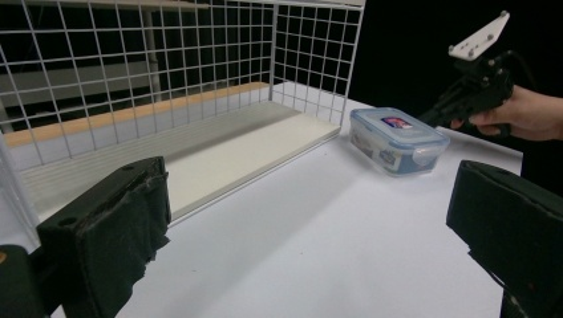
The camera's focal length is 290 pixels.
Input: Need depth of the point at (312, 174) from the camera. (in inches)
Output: 14.2 inches
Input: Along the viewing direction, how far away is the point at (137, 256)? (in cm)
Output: 7.8 centimeters
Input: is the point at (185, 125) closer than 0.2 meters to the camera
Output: No
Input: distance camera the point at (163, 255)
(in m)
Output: 0.234 meters
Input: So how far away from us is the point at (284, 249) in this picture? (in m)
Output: 0.250 meters
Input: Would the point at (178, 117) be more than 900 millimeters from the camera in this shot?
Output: No
